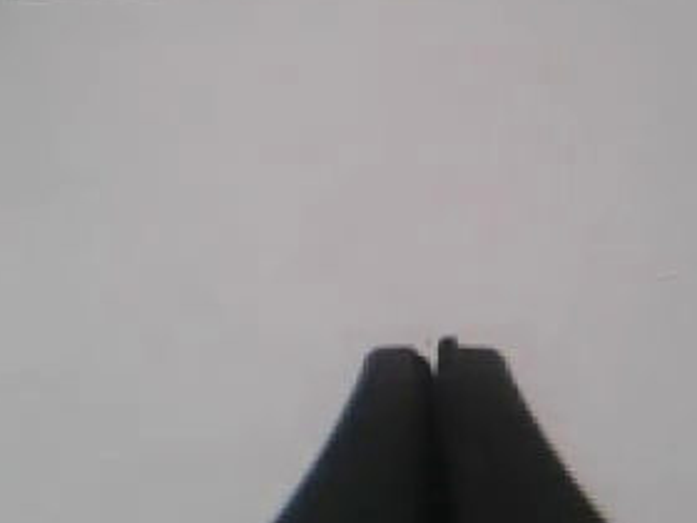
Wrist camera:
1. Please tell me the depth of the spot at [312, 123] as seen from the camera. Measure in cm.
60.1 cm.
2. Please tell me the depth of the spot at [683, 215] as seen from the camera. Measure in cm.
49.1 cm.
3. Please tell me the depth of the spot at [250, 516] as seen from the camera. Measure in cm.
38.3 cm.
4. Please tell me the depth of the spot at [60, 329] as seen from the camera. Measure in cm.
48.1 cm.
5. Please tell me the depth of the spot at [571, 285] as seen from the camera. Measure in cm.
46.0 cm.
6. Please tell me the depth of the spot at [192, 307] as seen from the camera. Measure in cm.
48.0 cm.
